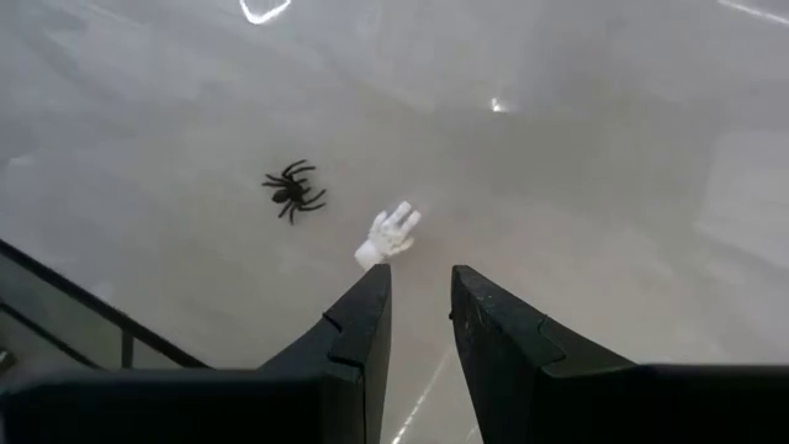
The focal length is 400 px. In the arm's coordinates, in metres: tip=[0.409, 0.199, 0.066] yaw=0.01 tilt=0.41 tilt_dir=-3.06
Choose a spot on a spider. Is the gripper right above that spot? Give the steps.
Spider: at (294, 190)
Where the gripper would land: (481, 215)
Error right in the image ≈ -0.088 m
Error up in the image ≈ 0.001 m
Image right, in the arm's axes = (cos(yaw), sin(yaw)) = (cos(0.01), sin(0.01)) = (1.000, 0.010)
Image up, in the arm's axes = (-sin(yaw), cos(yaw)) = (-0.010, 1.000)
Move = error right · image right + error up · image up = -0.088 · (1.000, 0.010) + 0.001 · (-0.010, 1.000) = (-0.088, 0.000) m
Goal = tip + move = (0.409, 0.199) + (-0.088, 0.000) = (0.321, 0.199) m
Distance to move = √((-0.088)² + 0.000²) = 0.088 m
Lined up (within 0.02 m)? 0.088 ≥ 0.02, so no
